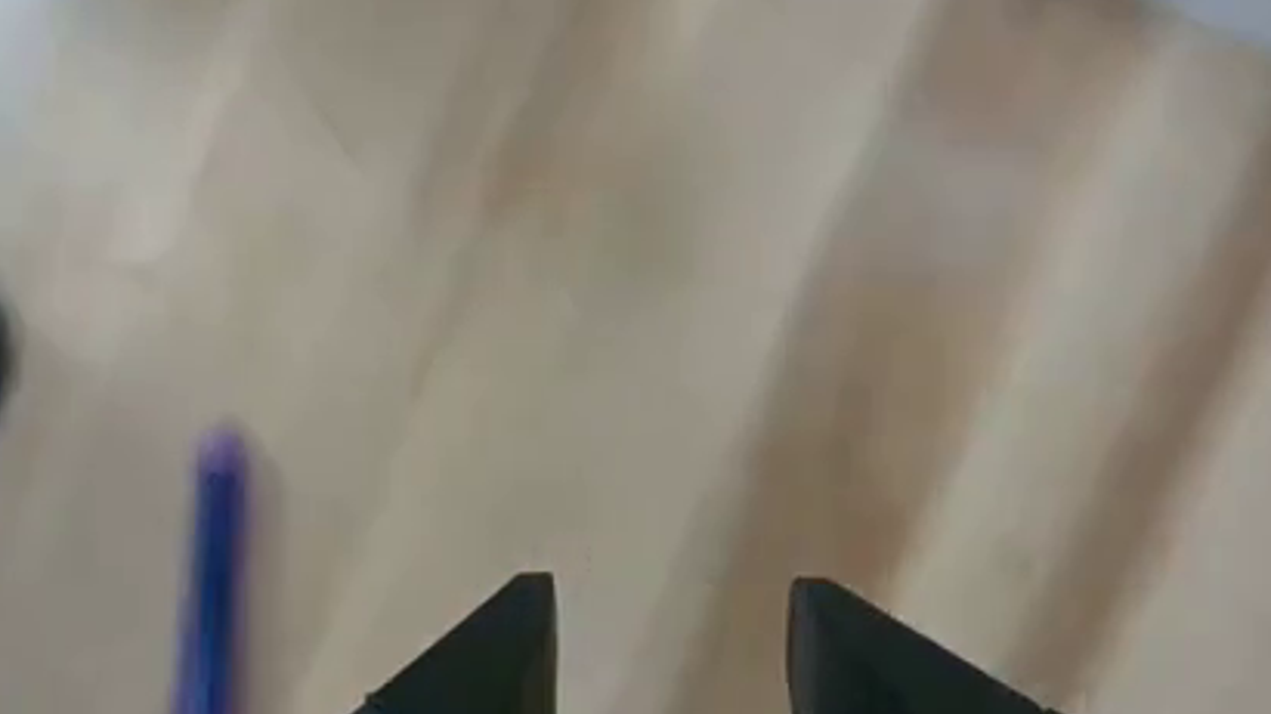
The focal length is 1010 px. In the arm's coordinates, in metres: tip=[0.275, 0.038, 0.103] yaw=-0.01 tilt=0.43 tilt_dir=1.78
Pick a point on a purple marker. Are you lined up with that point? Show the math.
Purple marker: at (208, 635)
Where the gripper would land: (697, 585)
Error right in the image ≈ -0.106 m
Error up in the image ≈ -0.011 m
Image right, in the arm's axes = (cos(yaw), sin(yaw)) = (cos(-0.01), sin(-0.01)) = (1.000, -0.010)
Image up, in the arm's axes = (-sin(yaw), cos(yaw)) = (0.010, 1.000)
Move = error right × image right + error up × image up = -0.106 × (1.000, -0.010) + (-0.011) × (0.010, 1.000) = (-0.106, -0.010) m
Target = tip + move = (0.275, 0.038) + (-0.106, -0.010) = (0.169, 0.028) m
Length of the move = √((-0.106)² + (-0.010)²) = 0.106 m
Lined up (within 0.02 m)? 0.106 ≥ 0.02, so no
